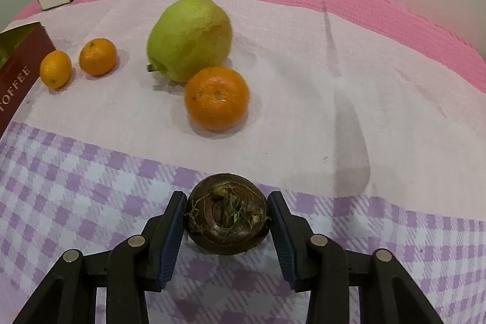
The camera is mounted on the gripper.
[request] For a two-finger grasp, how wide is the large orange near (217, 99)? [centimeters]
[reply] About 4.0 centimeters.
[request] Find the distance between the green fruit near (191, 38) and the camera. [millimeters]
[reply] About 136 millimeters.
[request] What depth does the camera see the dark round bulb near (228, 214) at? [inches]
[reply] About 3.9 inches.
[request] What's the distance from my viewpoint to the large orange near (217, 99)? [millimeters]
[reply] About 132 millimeters.
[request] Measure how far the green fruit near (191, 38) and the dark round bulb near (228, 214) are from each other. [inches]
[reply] About 4.3 inches.
